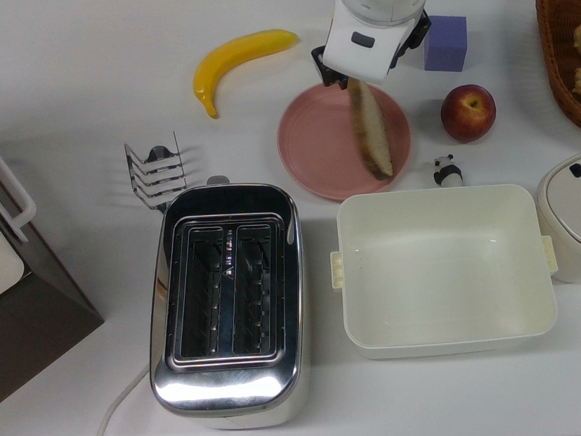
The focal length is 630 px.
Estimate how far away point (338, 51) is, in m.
0.585
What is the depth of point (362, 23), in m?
0.582
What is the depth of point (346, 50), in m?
0.585
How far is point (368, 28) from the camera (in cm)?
58.3
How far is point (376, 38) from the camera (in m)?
0.584
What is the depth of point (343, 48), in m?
0.585
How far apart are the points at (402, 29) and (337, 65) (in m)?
0.070
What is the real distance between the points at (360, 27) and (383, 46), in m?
0.028
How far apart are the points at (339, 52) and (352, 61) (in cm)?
1.5
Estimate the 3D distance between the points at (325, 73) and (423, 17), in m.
0.128
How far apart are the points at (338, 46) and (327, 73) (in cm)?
13.0
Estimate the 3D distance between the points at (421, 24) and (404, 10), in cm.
15.1
